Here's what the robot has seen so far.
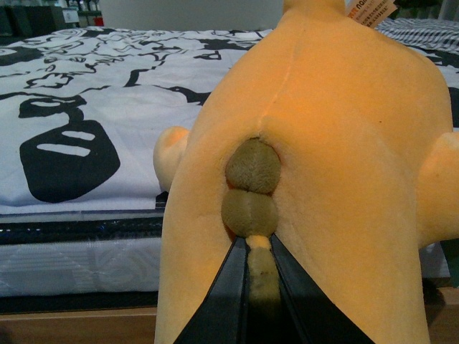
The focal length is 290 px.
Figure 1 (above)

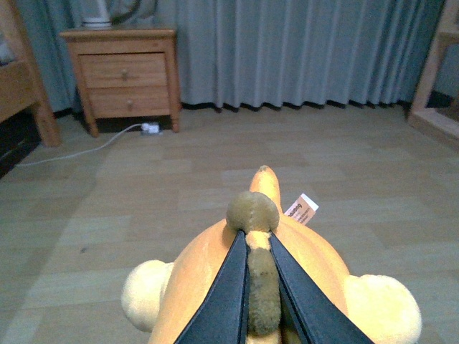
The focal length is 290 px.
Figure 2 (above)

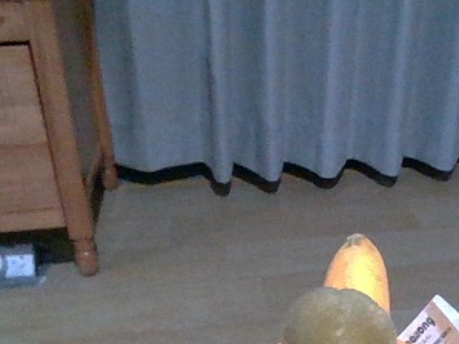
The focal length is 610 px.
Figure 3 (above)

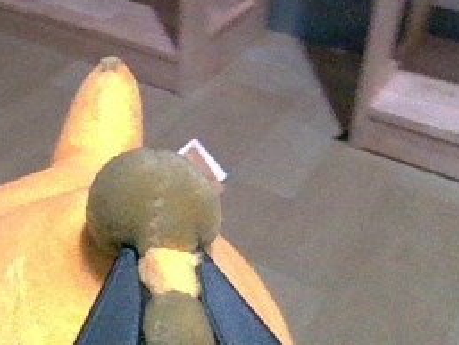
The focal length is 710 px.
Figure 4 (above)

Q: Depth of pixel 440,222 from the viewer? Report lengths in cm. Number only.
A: 98.9
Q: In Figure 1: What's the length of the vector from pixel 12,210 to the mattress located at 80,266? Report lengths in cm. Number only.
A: 6.4
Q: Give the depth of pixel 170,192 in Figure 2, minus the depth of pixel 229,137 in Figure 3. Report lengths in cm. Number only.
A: -30.4
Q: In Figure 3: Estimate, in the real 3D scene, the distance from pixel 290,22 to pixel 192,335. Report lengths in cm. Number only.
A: 66.7
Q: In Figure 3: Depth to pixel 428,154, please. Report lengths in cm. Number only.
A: 139.9
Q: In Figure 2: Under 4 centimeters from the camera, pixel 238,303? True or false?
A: false
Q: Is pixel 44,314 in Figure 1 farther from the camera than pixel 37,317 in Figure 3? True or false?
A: false
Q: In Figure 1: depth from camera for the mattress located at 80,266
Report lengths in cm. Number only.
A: 20.9
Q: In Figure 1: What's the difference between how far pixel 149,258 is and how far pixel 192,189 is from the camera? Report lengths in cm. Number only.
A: 10.8
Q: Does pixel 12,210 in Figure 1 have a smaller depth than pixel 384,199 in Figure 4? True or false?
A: true
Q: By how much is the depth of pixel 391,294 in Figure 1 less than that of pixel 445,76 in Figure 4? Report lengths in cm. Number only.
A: 116.3
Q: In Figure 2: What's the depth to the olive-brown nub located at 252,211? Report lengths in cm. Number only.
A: 9.5
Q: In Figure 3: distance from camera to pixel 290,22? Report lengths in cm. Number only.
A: 127.0
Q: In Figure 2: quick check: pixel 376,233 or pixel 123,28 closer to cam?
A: pixel 376,233
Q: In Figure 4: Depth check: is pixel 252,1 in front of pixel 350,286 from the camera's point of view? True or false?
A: false
